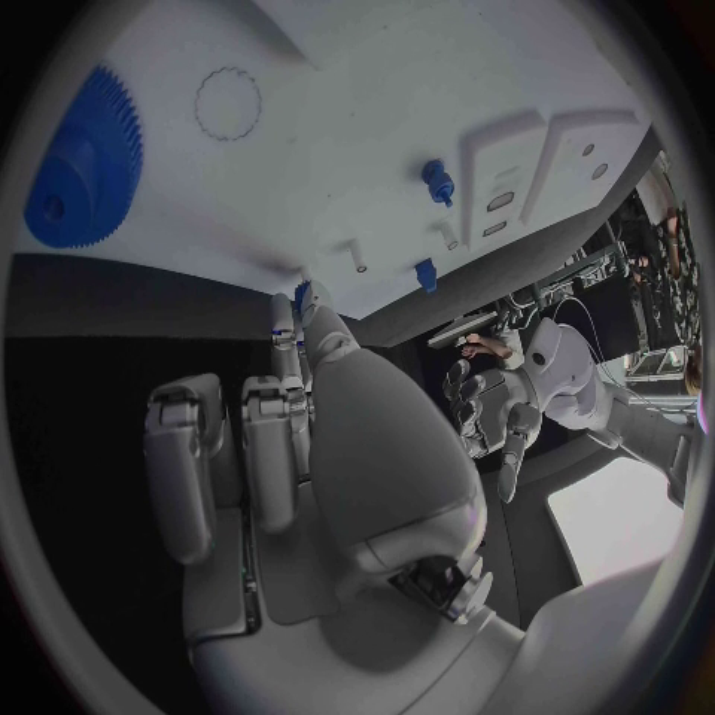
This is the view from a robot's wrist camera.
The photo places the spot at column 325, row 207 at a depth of 10 centimetres.
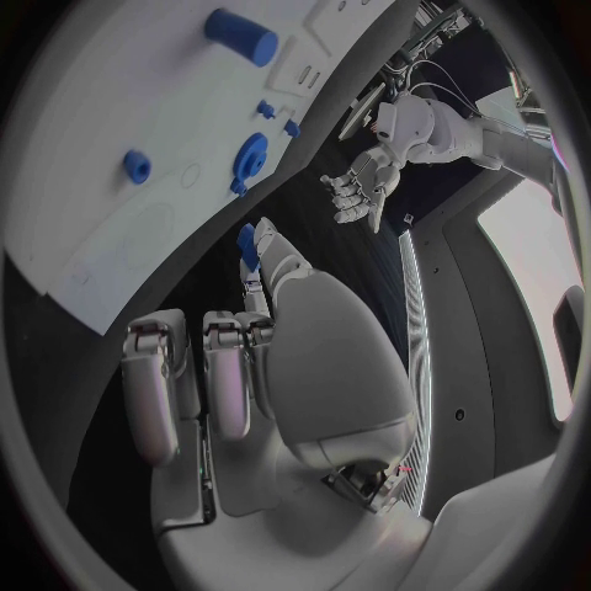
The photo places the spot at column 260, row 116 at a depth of 15 centimetres.
